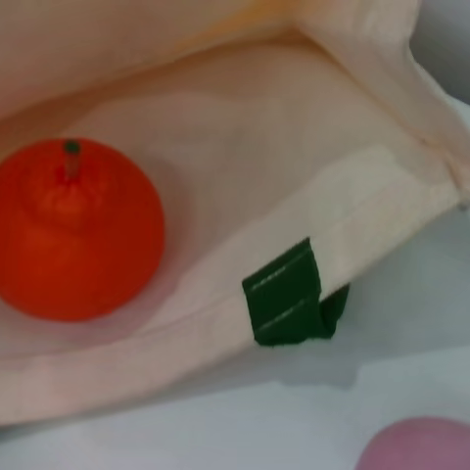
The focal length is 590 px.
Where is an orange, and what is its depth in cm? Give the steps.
Pixel: (76, 220)
Edge pixels: (75, 140), (75, 320)
Size in pixels = 320 - 140 = 180 px
Real size ≈ 7.8 cm
Distance = focal length × real size / size in pixels = 590 × 7.8 / 180 = 25.6 cm
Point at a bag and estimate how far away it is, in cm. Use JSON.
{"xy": [287, 127], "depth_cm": 30.7}
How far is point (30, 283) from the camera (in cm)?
24.0
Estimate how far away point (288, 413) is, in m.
0.265
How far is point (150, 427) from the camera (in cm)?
26.5
